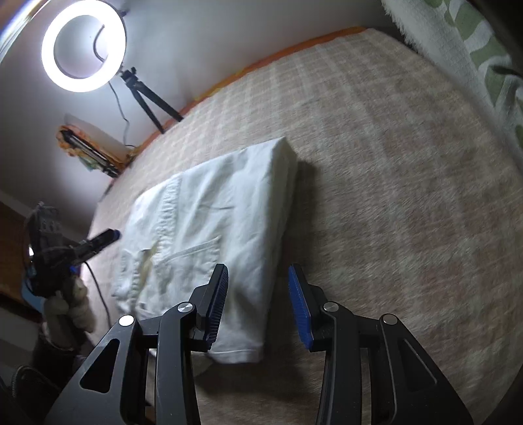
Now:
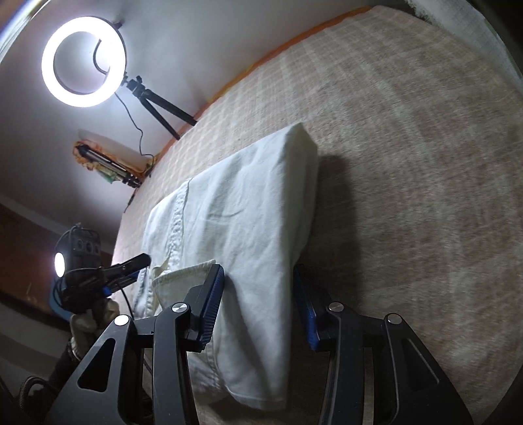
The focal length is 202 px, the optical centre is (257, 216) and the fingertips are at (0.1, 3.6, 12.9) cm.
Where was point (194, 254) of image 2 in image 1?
[185, 239]
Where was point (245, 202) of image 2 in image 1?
[236, 201]
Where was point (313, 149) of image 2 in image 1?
[293, 157]
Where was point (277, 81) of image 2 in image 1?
[265, 90]
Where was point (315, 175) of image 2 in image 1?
[294, 178]
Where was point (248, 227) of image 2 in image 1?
[237, 222]
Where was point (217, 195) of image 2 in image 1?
[209, 190]
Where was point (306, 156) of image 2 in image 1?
[288, 165]
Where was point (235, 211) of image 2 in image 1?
[225, 206]
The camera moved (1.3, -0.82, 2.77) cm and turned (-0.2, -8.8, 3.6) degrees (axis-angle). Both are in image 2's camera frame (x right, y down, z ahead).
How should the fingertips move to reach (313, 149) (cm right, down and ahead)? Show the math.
Same point in image 1: (293, 157)
Lens distortion: small
Corrected for the turn = (293, 157) rotated by (0.2, 8.8, -3.6) degrees = (322, 151)
Parallax in x = 322 - 313 = 9 px, too small to triangulate
Depth ~ 13.6 cm
Right of the camera ~ 4.0 cm
Down from the camera ~ -4.9 cm
From the fingertips = (right, down, depth) - fingertips = (4.0, -4.9, 13.6) - (0.1, 3.6, 12.9) = (3.9, -8.5, 0.7) cm
Would closing now pinch that exact spot? no
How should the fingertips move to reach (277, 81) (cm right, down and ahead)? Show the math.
Same point in image 1: (265, 90)
Lens distortion: too large to triangulate
Depth ~ 22.9 cm
Right of the camera ~ 2.6 cm
Down from the camera ~ -18.4 cm
From the fingertips = (right, down, depth) - fingertips = (2.6, -18.4, 22.9) - (0.1, 3.6, 12.9) = (2.5, -22.0, 10.0) cm
Would closing now pinch that exact spot? no
